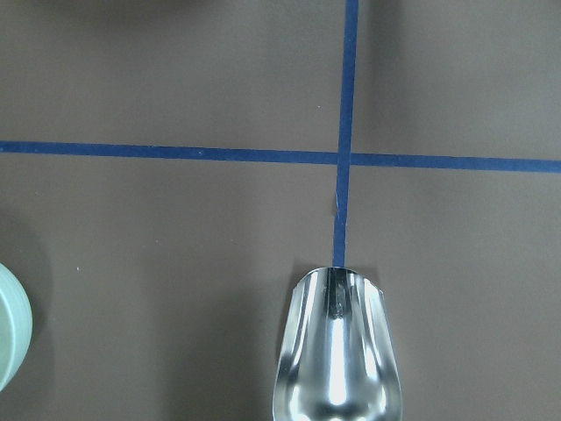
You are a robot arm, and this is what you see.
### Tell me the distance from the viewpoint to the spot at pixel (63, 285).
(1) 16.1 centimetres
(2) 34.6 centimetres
2

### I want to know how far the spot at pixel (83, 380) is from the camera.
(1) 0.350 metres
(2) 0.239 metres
1

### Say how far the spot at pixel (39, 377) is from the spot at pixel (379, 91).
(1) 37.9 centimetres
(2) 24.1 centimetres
1

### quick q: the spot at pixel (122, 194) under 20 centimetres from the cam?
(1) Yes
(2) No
2

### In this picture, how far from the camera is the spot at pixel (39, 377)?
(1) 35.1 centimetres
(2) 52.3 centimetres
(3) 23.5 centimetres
1

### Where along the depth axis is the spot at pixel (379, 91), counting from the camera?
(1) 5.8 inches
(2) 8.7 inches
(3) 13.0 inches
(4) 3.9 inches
3

